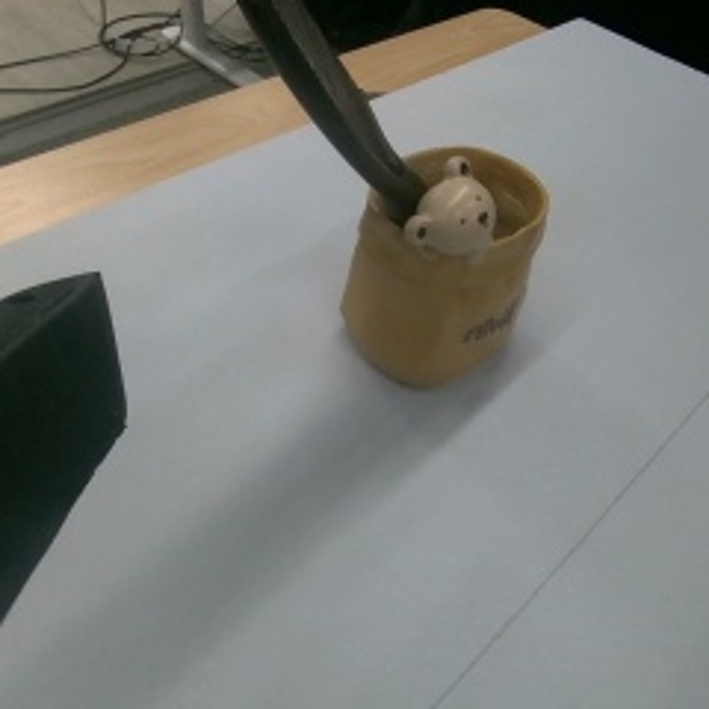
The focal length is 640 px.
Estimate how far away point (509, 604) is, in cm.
23.1
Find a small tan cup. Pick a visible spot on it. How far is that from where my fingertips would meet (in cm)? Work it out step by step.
Where the fingertips would meet: pixel (427, 327), depth: about 10.8 cm
Small tan cup: pixel (432, 305), depth: about 25.4 cm
Ahead = object depth - fingertip depth = 25.4 - 10.8 = 14.6 cm
Right of the fingertips: about 0.9 cm
Down from the fingertips: about -1.5 cm
Straight-line distance = sqrt(ahead^2 + right^2 + down^2) = sqrt(14.6^2 + 0.9^2 + (-1.5)^2) = 14.7 cm
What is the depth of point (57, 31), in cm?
188.5
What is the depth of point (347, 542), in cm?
24.0
